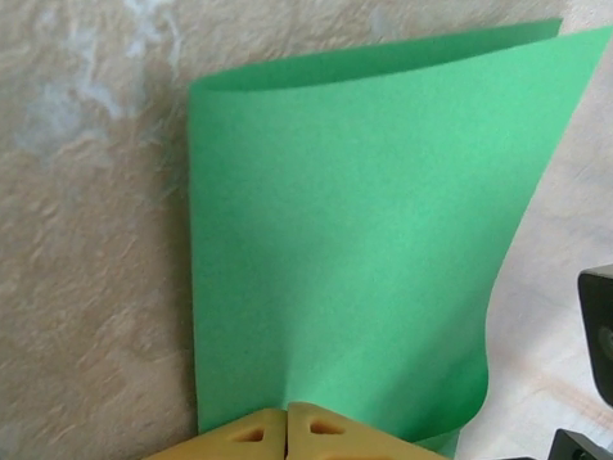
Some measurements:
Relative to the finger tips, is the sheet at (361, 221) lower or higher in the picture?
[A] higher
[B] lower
A

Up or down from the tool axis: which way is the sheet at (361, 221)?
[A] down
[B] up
B

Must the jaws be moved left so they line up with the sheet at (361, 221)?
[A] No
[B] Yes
A

